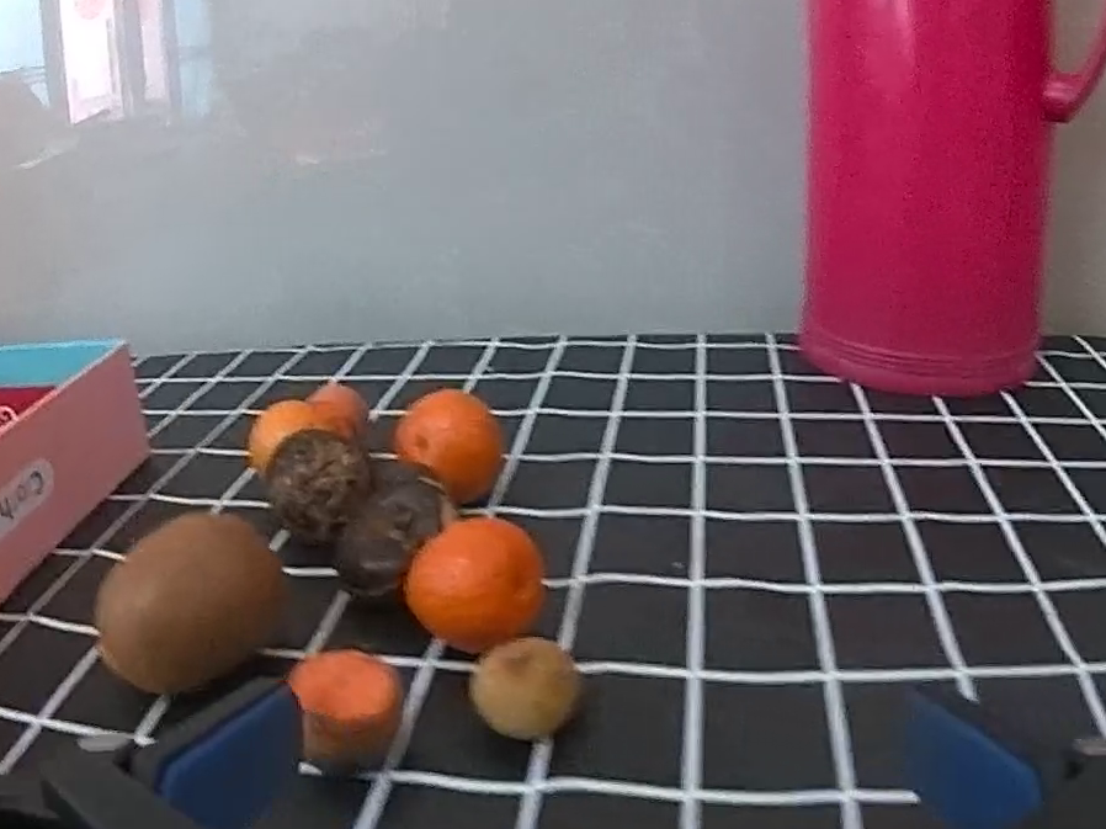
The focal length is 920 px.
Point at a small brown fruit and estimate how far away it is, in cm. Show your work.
Position in the image: (520, 683)
Opposite edges: (489, 725), (564, 650)
Size in the image = √((564 − 489)² + (725 − 650)²) = 106 px
Actual size ≈ 2.7 cm
Depth = focal length × actual size / size in the image = 920 × 2.7 / 106 = 23.4 cm
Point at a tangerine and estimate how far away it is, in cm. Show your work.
Position in the image: (479, 578)
Opposite edges: (427, 629), (532, 539)
Size in the image = √((532 − 427)² + (629 − 539)²) = 138 px
Actual size ≈ 4.0 cm
Depth = focal length × actual size / size in the image = 920 × 4.0 / 138 = 26.7 cm
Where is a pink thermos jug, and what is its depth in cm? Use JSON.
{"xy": [937, 94], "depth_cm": 38.3}
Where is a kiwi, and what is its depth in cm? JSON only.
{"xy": [198, 594], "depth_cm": 23.7}
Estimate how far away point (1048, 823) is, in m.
0.071
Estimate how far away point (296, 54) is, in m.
0.498
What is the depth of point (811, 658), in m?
0.262
